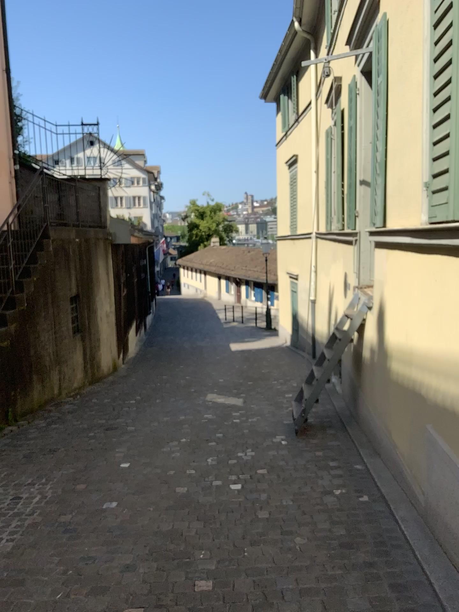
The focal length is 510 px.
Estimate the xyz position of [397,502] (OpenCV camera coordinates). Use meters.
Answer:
(1.08, 1.28, 3.34)

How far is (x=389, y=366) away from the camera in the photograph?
154 inches

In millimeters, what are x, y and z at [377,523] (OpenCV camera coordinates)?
(901, 1342, 3148)

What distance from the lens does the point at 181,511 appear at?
347cm

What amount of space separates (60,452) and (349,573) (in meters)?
3.29

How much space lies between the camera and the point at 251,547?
2938 millimetres

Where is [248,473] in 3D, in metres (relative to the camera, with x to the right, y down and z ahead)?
(0.15, 1.36, 4.15)

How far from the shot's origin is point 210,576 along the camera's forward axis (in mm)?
2654

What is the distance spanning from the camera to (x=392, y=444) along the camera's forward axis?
378 cm

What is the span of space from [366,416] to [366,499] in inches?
51.5

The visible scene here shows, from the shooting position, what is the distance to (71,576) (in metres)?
2.73

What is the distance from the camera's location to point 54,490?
398cm

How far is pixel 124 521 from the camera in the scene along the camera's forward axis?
3.36 metres

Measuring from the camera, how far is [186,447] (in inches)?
195

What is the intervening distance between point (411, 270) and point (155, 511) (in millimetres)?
2331
